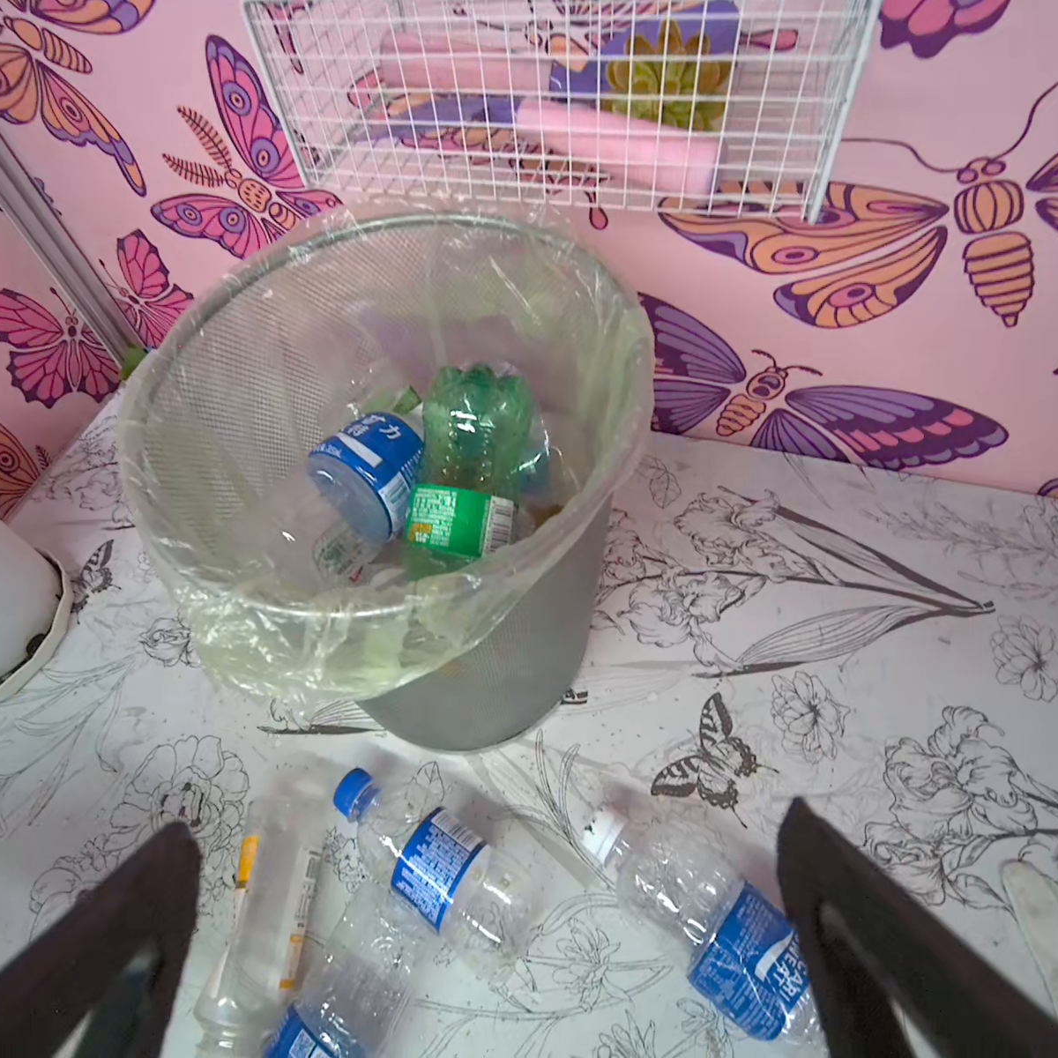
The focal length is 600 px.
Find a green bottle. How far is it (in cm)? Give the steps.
Pixel: (473, 440)
Opposite edges: (420, 466), (519, 480)
Apparent size = √((519 − 420)² + (480 − 466)²) = 100 px
Actual size ≈ 5.5 cm
Depth = focal length × actual size / apparent size = 600 × 5.5 / 100 = 33.0 cm
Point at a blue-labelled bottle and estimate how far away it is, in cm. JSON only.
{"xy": [365, 466], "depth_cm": 32.1}
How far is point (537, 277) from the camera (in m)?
0.361
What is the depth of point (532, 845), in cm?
42.7
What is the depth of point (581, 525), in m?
0.240
